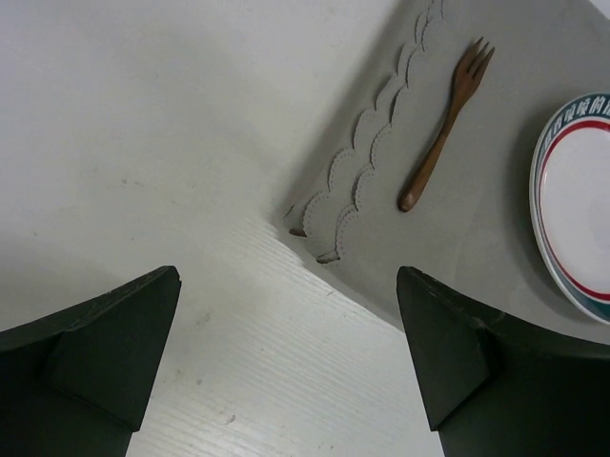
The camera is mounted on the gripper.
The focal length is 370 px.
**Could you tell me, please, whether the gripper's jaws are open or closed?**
They are open.

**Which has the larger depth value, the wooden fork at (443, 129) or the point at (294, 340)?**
The wooden fork at (443, 129).

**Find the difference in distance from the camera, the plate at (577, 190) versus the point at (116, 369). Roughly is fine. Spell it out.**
Twenty-two centimetres.

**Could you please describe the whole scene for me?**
A grey mat with scalloped edging lies on a pale, scuffed surface, with a brown wooden fork resting on it. A white plate with a red ring and a patterned blue-green rim sits partly in view at the right. Two dark gripper fingers reach in from the bottom corners.

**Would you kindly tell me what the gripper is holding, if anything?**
Nothing, it's empty.

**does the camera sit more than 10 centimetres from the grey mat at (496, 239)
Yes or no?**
Yes.

